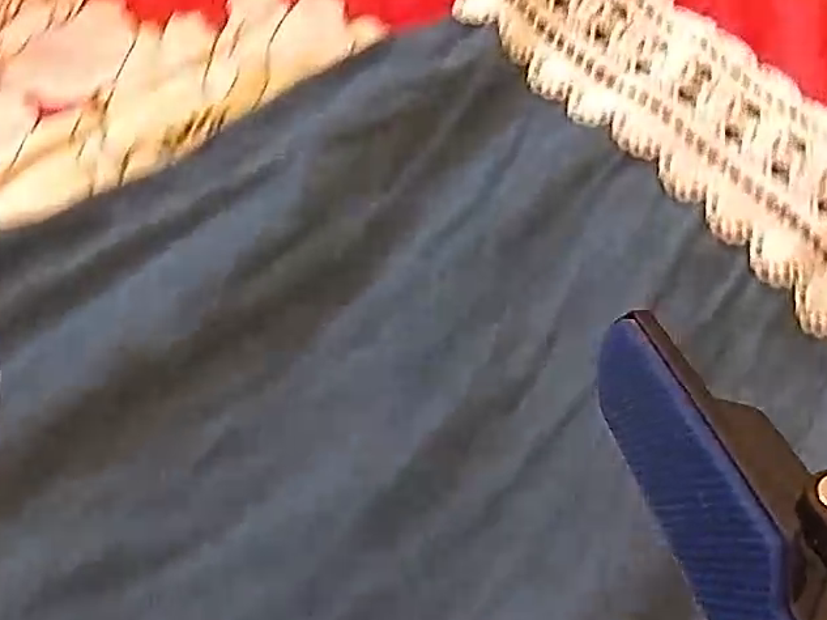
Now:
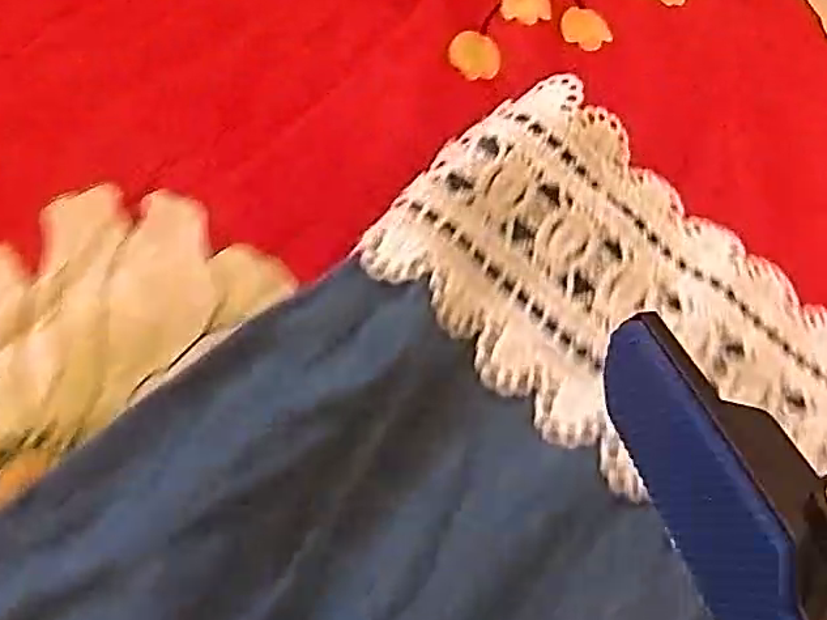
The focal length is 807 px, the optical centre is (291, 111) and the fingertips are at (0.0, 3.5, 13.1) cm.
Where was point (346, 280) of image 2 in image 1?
[441, 21]
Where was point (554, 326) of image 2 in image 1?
[582, 58]
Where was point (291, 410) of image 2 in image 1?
[400, 82]
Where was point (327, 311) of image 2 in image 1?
[425, 39]
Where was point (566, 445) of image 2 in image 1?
[588, 125]
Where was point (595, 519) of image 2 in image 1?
[610, 168]
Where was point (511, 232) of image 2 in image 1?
[553, 1]
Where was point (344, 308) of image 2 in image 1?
[437, 37]
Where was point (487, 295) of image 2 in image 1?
[537, 39]
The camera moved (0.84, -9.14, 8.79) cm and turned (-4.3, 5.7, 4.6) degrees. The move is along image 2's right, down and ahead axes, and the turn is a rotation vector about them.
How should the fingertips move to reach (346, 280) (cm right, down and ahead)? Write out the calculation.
Same point in image 1: (441, 21)
Lens distortion: small
Corrected for the turn = (441, 21) rotated by (4.3, -5.7, -4.6) degrees = (350, -48)
Parallax in y = -48 - 280 = -328 px
Pixels from centre = -48 - 111 = -159 px
Depth = (focal length * move down - pixels from centre * move ahead) / parallax = (807 * (-9.14) - (-159) * 8.79) / (-328) = (-7375.98 - (-1397.61)) / (-328) = -5978.37 / (-328) = 18.2 cm
Right of the camera = (x - centre x) * depth / focal length = (346 - 291) * 18.2 / 807 = 1.2 cm
Down from the camera = (y - centre y) * depth / focal length = (280 - 111) * 18.2 / 807 = 3.8 cm
From the fingertips = (right, down, depth) - fingertips = (1.2, 3.8, 18.2) - (0.0, 3.5, 13.1) = (1.2, 0.3, 5.1) cm
Would closing now pinch that exact spot? no
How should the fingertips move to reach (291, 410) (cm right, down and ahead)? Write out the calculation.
Same point in image 1: (400, 82)
Lens distortion: small
Corrected for the turn = (400, 82) rotated by (4.3, -5.7, -4.6) degrees = (314, 16)
Parallax in y = 16 - 410 = -394 px
Pixels from centre = 16 - 111 = -95 px
Depth = (focal length * move down - pixels from centre * move ahead) / parallax = (807 * (-9.14) - (-95) * 8.79) / (-394) = (-7375.98 - (-835.05)) / (-394) = -6540.93 / (-394) = 16.6 cm
Right of the camera: about 0.0 cm
Down from the camera: about 6.5 cm
From the fingertips = (right, down, depth) - fingertips = (0.0, 6.5, 16.6) - (0.0, 3.5, 13.1) = (0.0, 3.0, 3.5) cm
Would closing now pinch that exact spot? no
